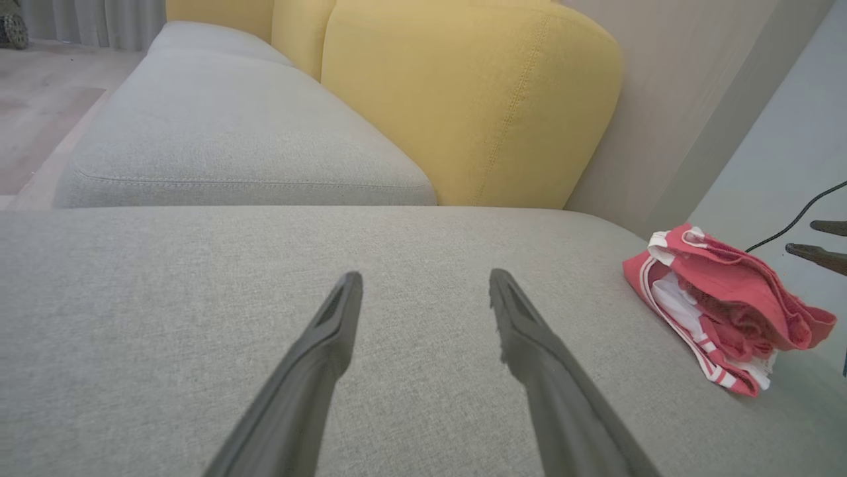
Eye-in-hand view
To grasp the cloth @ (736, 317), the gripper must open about 0.090 m.
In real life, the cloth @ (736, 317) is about 0.131 m long.
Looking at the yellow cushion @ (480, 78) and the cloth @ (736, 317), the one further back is the yellow cushion.
